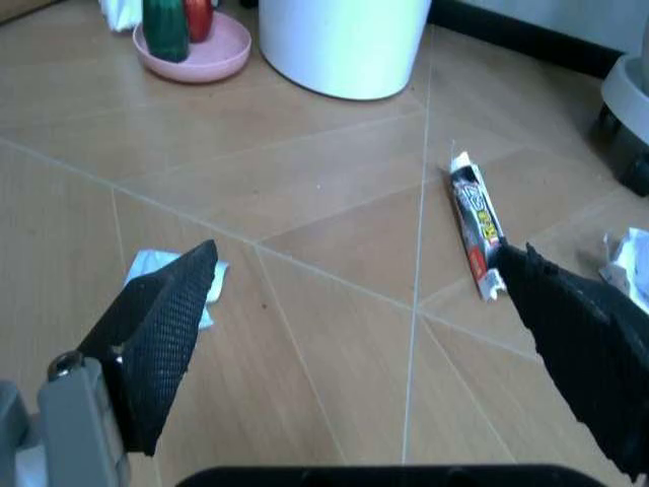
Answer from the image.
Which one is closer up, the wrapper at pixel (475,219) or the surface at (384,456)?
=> The surface at (384,456) is nearer the lens.
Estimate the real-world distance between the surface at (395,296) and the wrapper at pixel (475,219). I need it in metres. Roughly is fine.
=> Roughly 0.15 metres.
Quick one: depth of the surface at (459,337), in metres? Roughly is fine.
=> I'd estimate 0.38 metres.
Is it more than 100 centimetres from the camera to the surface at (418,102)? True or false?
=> false
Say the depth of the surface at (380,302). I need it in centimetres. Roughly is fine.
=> That's 39 centimetres.
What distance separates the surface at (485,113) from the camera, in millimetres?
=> 693 millimetres, roughly.
